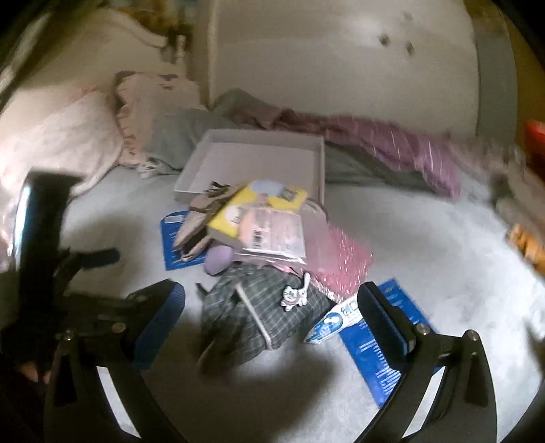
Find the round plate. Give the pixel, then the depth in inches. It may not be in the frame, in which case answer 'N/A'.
N/A
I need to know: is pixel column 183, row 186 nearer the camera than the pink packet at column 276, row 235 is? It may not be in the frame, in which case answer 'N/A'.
No.
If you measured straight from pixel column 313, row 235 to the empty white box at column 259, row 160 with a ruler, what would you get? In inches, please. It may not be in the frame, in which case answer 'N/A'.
11.1
